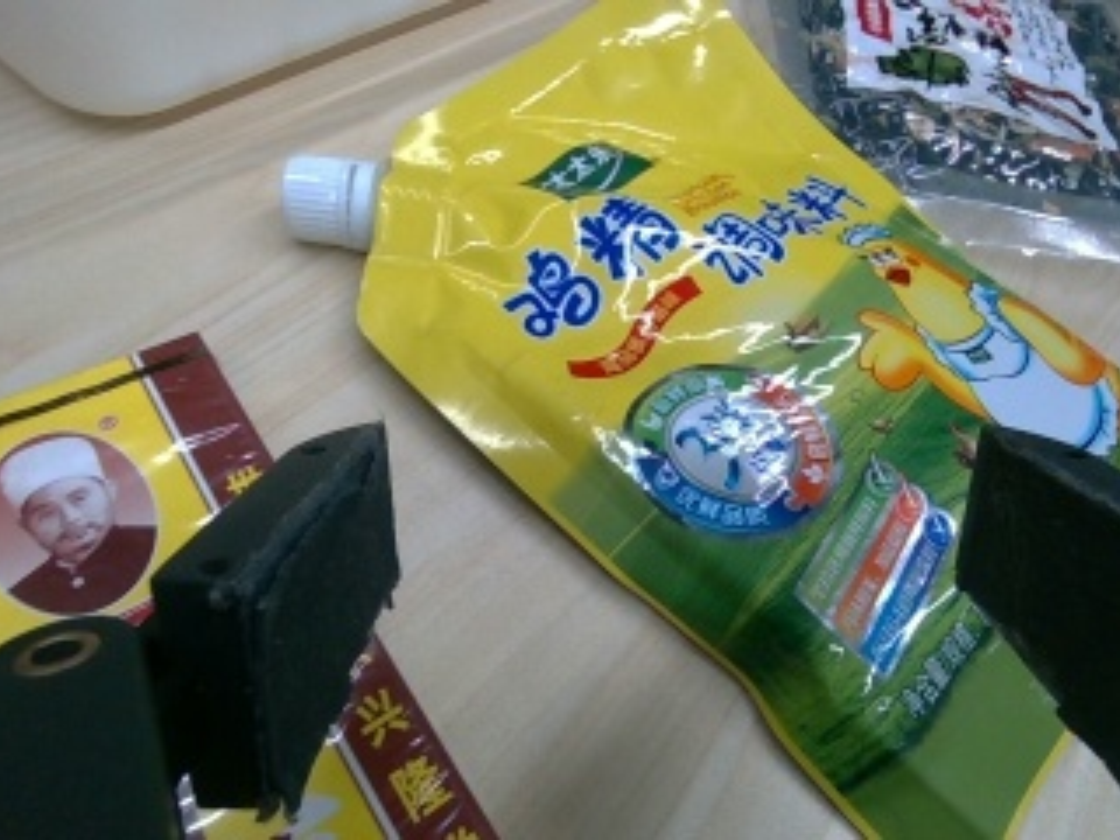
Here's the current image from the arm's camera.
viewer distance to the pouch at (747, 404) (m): 0.155
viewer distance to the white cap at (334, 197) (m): 0.172
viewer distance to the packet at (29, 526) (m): 0.111
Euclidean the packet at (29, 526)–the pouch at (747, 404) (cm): 12.3
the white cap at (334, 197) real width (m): 0.020
